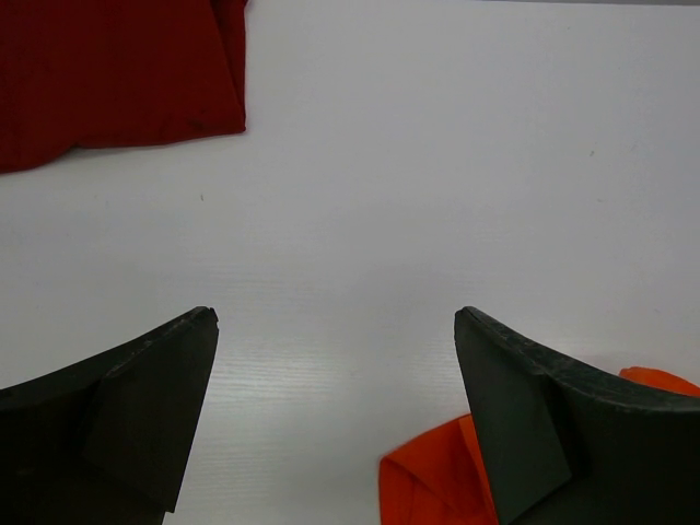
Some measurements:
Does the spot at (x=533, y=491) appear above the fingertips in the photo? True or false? false
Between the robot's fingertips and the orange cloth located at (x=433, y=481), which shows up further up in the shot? the robot's fingertips
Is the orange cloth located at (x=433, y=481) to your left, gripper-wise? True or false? false
